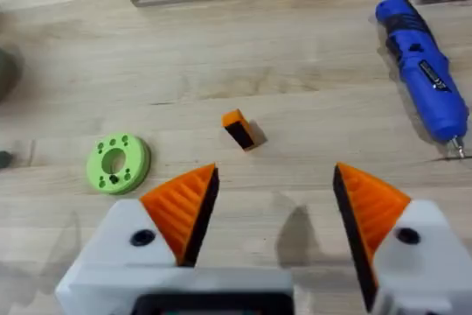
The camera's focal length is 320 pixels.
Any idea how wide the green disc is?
3.6 inches
